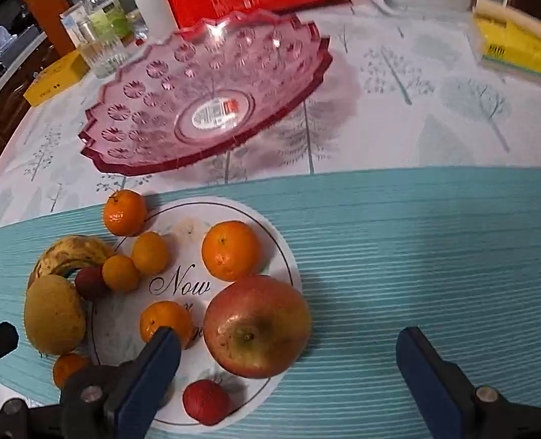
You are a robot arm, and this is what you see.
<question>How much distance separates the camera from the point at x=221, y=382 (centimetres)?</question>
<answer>Approximately 20.3 centimetres.</answer>
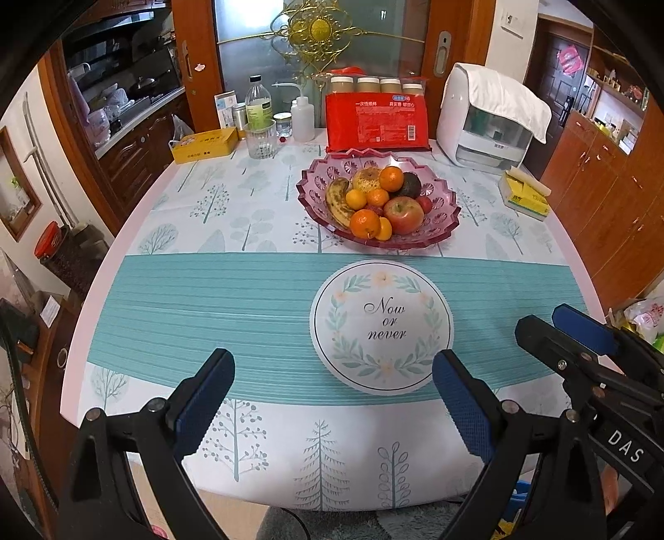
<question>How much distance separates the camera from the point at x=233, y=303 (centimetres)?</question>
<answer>Approximately 35.3 centimetres.</answer>
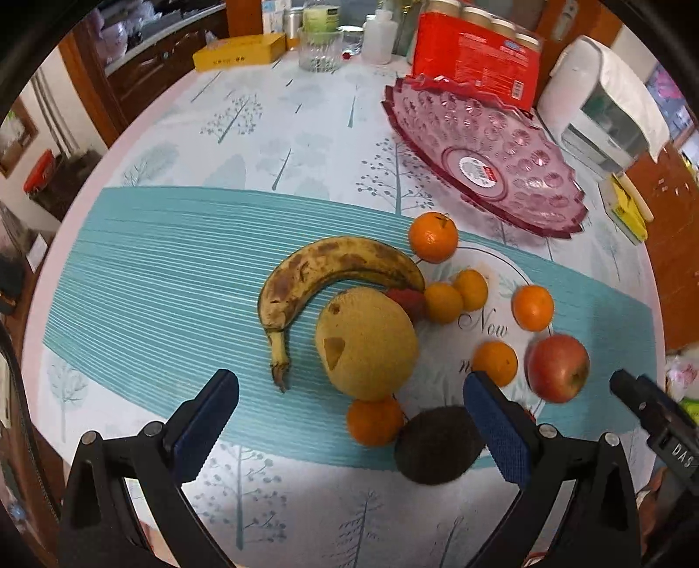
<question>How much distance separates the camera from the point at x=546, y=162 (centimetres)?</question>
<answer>Approximately 26.6 centimetres.</answer>
